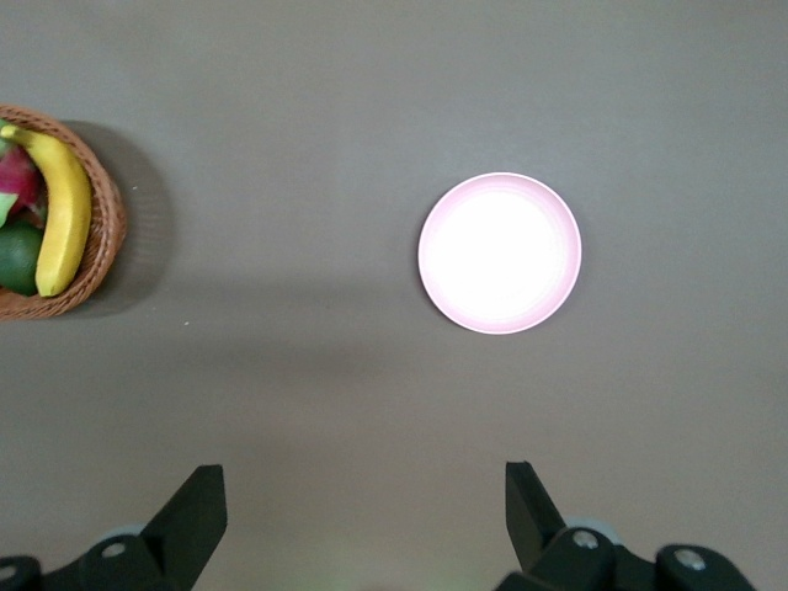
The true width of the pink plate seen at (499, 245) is 20 centimetres.
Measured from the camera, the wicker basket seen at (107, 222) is 55 centimetres away.
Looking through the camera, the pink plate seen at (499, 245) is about 59 centimetres away.
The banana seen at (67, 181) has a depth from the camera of 55 centimetres.
